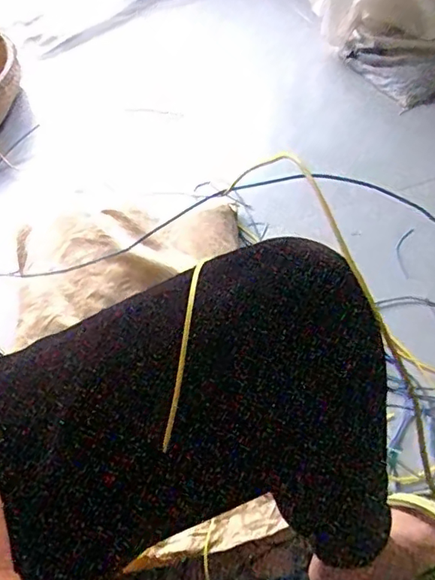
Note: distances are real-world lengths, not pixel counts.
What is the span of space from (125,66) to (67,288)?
3.618 feet

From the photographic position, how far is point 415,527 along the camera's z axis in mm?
624

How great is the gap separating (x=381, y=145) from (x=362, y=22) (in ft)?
1.069

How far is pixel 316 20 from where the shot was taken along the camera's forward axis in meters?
1.467

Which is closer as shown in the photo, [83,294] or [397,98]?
[83,294]

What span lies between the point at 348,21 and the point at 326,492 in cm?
128.1

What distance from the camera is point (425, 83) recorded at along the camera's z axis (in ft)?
4.039

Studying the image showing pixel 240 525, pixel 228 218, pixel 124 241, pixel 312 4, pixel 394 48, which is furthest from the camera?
pixel 312 4

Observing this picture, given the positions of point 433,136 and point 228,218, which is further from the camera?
point 433,136

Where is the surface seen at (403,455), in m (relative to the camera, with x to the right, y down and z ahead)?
(0.246, 0.218, 0.726)

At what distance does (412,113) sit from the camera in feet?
4.268

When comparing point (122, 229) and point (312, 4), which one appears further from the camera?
point (312, 4)

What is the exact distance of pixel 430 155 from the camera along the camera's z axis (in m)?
1.371

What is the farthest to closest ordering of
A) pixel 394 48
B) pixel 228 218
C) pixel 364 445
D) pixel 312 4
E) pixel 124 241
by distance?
pixel 312 4
pixel 394 48
pixel 228 218
pixel 124 241
pixel 364 445

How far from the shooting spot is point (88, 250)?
858mm

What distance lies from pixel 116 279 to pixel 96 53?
1.133m

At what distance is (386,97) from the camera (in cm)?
134.6

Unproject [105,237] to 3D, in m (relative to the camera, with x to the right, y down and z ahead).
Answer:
(-0.176, -0.083, 0.845)

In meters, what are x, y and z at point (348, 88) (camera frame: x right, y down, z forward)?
(0.366, -0.563, 1.468)

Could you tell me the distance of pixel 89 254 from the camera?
0.855m

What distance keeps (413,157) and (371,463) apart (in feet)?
3.881

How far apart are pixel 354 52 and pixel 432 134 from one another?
1.014 ft

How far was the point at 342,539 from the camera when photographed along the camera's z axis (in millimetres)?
448
